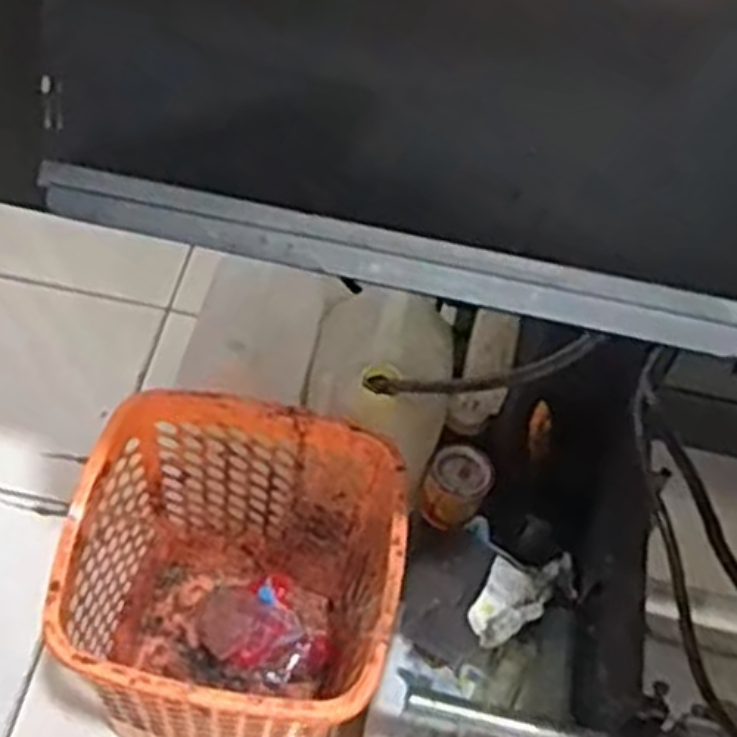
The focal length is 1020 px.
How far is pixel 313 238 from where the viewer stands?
0.487 meters

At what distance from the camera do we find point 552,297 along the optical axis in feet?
1.597

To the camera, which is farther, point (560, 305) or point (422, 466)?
point (422, 466)

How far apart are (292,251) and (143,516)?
1.823 feet

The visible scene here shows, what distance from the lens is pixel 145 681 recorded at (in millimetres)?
735

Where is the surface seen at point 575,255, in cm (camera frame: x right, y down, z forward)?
(9.6, -5.3, 48.8)

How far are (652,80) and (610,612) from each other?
410 mm

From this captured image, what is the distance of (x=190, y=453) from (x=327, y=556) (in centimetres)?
18.6

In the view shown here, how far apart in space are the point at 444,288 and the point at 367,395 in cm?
42.5

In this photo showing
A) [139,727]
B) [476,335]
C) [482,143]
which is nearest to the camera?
[482,143]

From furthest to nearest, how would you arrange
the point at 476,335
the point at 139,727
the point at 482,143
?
1. the point at 476,335
2. the point at 139,727
3. the point at 482,143

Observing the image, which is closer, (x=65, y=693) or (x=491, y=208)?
(x=491, y=208)

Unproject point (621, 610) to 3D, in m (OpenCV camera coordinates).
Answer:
(0.174, 0.168, 0.724)

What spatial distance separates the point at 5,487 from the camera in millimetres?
1130

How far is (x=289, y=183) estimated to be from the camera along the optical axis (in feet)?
1.628

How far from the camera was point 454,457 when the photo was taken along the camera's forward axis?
930mm

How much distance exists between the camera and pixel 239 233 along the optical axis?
0.487m

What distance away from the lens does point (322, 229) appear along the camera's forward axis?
49.0 centimetres

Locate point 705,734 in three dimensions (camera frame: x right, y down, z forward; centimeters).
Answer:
(22.3, 24.4, 70.1)

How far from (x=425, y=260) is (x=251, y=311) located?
47.6cm

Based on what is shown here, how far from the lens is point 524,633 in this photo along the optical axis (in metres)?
0.894

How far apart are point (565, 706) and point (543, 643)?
0.178 ft

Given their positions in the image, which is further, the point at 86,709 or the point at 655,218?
the point at 86,709
